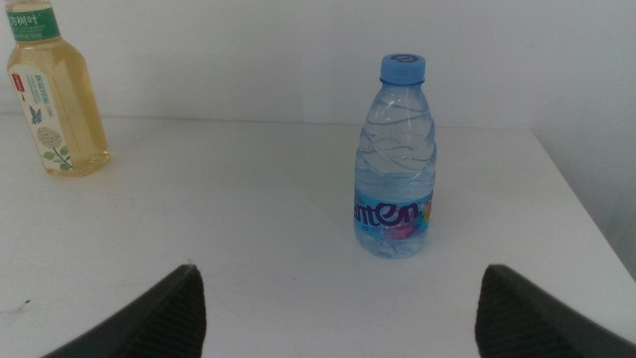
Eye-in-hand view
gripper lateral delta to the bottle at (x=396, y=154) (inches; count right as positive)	+2.1
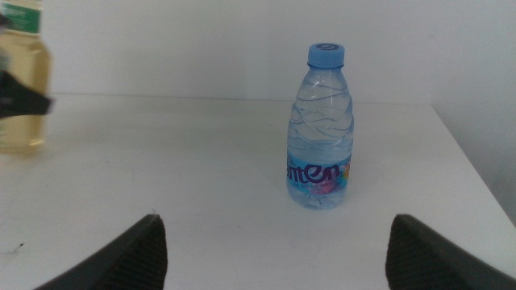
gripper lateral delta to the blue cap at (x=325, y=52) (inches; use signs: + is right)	+2.0
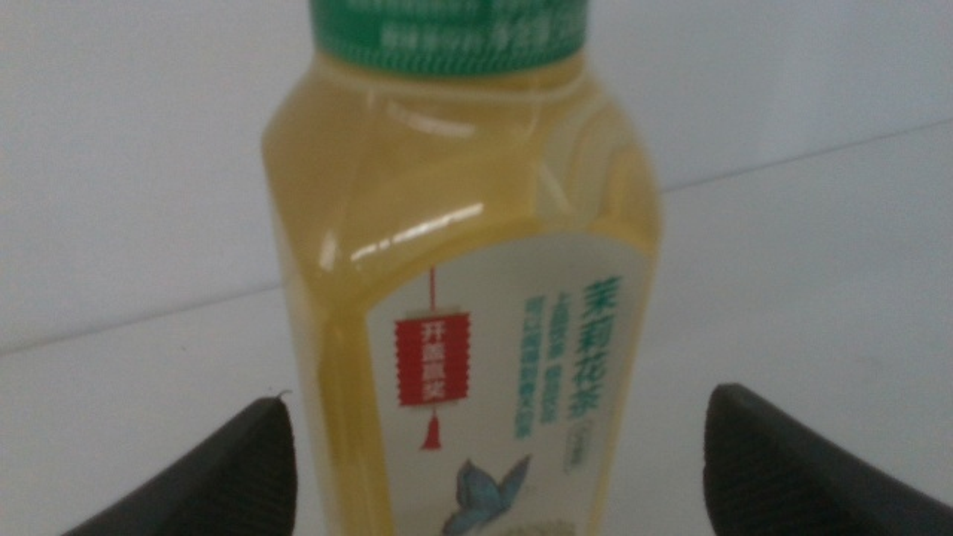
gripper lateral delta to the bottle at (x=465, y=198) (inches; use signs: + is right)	-0.4
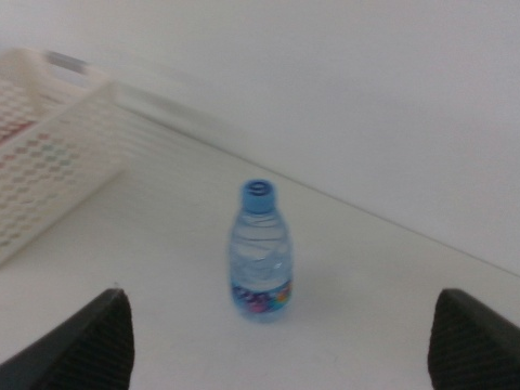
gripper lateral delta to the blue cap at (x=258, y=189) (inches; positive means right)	-0.2
